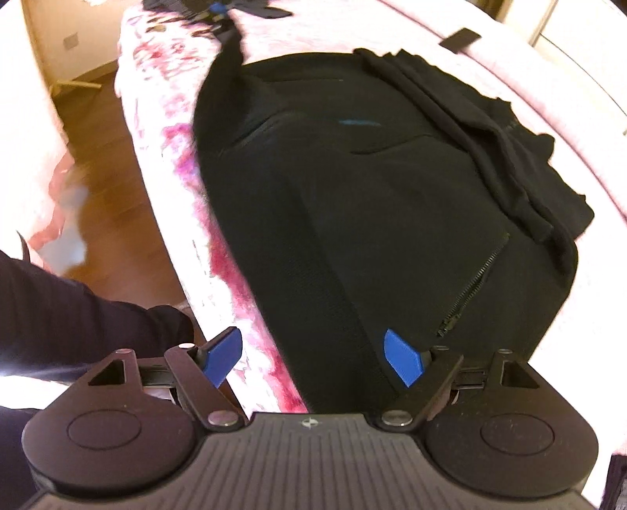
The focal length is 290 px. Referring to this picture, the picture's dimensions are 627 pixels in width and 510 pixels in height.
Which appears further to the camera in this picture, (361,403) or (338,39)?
(338,39)

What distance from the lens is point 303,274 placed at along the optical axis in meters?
0.210

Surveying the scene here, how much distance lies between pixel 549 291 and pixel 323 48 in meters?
0.523

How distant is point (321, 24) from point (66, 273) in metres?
1.048

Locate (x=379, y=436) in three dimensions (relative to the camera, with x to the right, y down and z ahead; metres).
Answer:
(0.014, 0.034, 0.052)

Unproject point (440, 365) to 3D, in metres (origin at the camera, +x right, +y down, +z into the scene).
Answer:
(0.041, 0.030, 0.082)

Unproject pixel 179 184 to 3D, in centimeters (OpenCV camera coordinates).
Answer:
(-11.5, -7.3, 23.5)

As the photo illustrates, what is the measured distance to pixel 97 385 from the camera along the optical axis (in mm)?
64

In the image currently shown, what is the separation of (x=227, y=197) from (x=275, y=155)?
0.058 m

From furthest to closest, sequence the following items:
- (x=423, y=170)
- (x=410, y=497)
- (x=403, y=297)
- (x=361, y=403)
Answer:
(x=423, y=170), (x=403, y=297), (x=361, y=403), (x=410, y=497)

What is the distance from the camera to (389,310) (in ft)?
0.690

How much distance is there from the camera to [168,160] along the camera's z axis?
0.800 ft

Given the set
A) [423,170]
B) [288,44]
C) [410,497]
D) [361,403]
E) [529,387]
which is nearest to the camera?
[410,497]

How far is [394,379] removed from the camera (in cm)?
18.3

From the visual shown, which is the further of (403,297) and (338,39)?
(338,39)

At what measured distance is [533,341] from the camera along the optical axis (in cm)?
22.3

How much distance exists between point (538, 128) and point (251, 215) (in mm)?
740

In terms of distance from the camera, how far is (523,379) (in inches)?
2.64

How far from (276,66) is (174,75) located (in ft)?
0.476

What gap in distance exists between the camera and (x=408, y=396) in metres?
0.066

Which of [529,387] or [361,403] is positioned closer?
[529,387]

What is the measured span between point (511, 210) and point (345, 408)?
30.0 centimetres

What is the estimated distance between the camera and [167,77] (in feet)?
0.985
